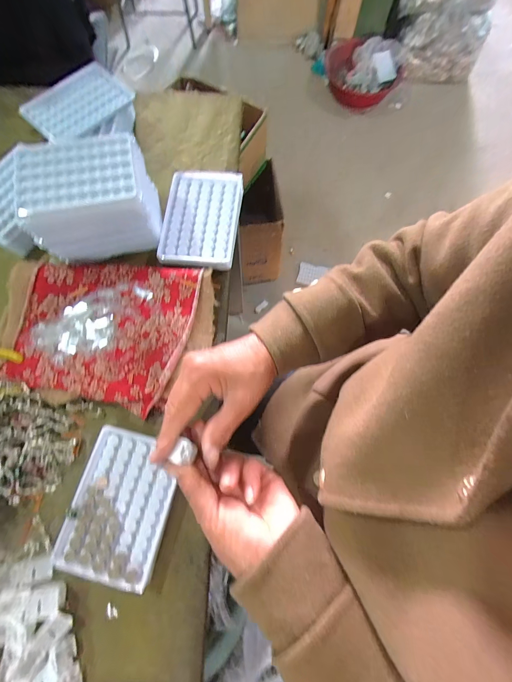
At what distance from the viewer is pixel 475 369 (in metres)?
0.168

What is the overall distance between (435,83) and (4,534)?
6.571 ft

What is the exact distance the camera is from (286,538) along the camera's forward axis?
221mm

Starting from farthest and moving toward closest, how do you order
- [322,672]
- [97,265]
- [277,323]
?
[97,265] > [277,323] > [322,672]

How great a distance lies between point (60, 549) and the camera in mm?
285

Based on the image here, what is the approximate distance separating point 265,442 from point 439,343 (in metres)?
0.306

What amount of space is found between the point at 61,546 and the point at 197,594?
0.452 ft

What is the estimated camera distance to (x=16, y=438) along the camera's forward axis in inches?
12.08

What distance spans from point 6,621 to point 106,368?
0.236 meters

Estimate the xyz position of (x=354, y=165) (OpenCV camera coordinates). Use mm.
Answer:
(405, -720, 1230)

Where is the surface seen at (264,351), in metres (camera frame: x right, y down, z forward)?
(0.008, 0.009, 0.275)

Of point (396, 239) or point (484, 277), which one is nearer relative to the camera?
point (484, 277)

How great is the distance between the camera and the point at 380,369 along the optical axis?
0.818 feet

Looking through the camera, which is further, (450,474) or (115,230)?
(115,230)

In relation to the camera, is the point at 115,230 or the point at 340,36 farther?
the point at 340,36

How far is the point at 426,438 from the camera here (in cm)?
18.1

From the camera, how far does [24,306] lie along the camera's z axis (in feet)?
1.131

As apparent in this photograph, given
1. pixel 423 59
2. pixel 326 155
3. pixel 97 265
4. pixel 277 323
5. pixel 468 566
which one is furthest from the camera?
pixel 423 59

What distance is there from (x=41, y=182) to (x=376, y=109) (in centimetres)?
157.3

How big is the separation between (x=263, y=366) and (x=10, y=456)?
271mm

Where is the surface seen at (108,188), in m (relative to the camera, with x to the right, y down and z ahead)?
(-0.150, -0.155, 0.304)

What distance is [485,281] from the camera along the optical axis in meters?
0.167

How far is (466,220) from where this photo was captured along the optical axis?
0.240 metres
